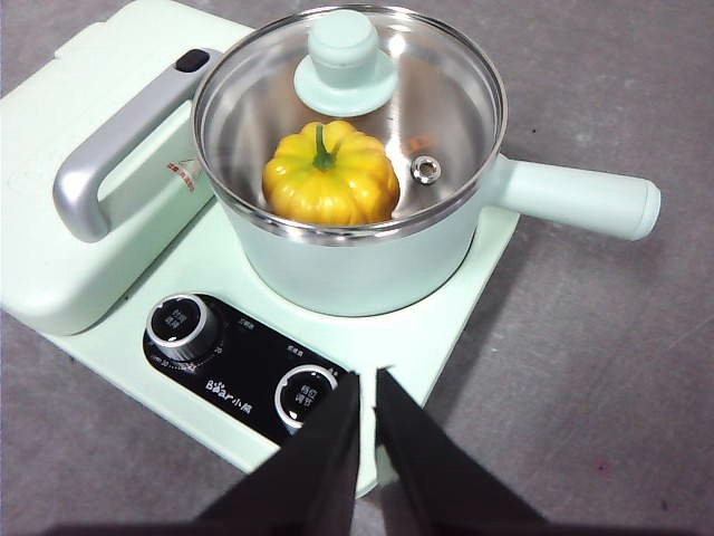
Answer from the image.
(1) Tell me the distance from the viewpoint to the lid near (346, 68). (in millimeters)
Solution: Around 219 mm
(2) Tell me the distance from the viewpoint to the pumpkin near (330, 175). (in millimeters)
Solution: Around 281 mm
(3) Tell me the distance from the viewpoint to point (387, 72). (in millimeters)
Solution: Around 232 mm
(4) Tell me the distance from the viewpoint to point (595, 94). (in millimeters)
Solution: Around 455 mm
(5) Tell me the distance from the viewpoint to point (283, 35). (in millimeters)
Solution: Around 275 mm
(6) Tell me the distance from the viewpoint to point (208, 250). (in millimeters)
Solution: Around 319 mm
